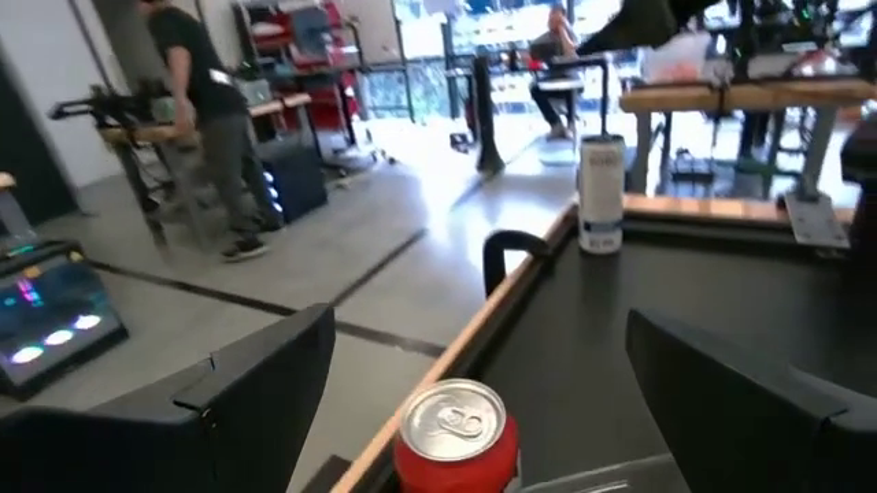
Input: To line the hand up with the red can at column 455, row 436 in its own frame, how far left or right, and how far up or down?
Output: left: 0.004 m and down: 0.105 m
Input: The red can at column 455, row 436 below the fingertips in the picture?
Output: yes
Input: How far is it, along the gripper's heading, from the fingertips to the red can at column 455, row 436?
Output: 0.078 m
